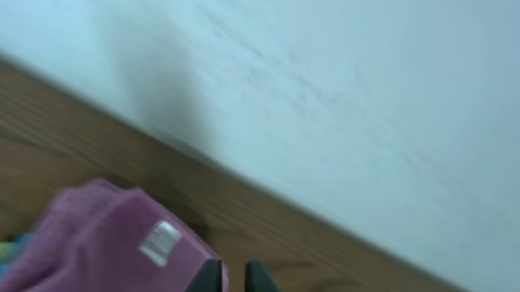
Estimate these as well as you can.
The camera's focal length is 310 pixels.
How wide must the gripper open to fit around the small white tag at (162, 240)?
0.8 inches
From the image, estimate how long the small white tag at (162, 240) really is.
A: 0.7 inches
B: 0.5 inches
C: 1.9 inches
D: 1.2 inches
D
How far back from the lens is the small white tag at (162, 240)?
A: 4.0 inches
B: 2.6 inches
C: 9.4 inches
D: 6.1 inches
C
